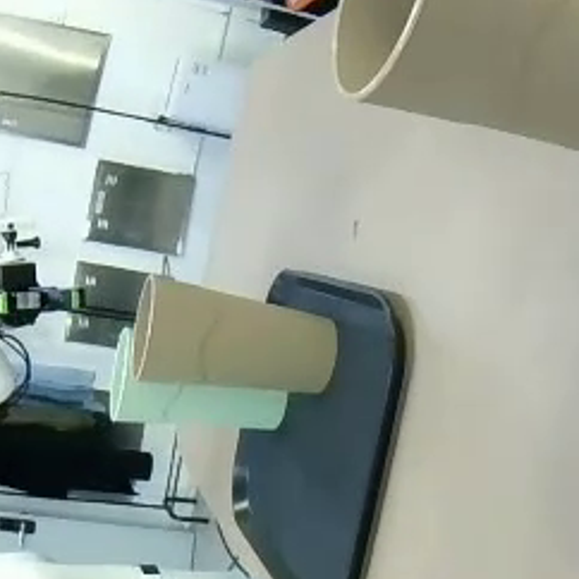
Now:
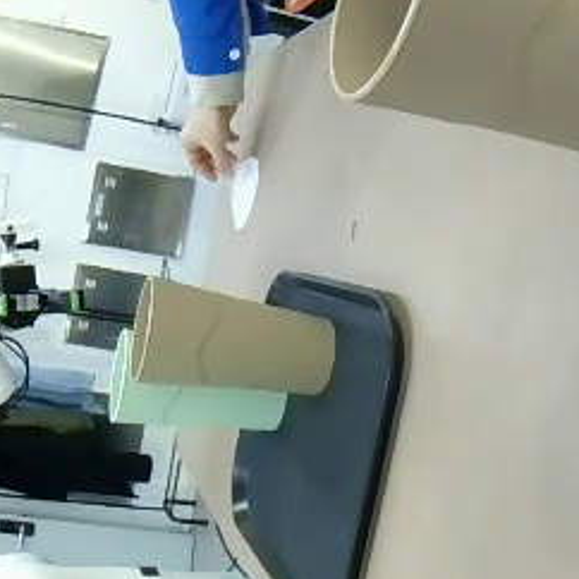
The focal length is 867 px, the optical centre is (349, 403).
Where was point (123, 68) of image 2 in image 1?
[124, 65]
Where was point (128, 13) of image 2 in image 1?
[129, 10]
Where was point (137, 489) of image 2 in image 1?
[138, 487]
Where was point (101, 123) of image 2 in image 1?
[102, 120]
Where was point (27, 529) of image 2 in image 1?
[28, 527]
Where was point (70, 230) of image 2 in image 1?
[71, 228]
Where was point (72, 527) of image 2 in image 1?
[73, 525]
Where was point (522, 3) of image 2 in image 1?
[526, 3]
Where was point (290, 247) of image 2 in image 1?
[292, 246]
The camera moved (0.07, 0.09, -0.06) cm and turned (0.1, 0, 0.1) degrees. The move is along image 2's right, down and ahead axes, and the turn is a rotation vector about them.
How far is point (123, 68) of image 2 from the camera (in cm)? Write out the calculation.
In image 1: (124, 65)
Lens distortion: too large to triangulate
Depth by eye ≈ 413.1 cm
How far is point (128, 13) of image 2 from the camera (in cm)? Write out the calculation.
In image 1: (129, 10)
Lens distortion: too large to triangulate
Depth by eye ≈ 409.0 cm
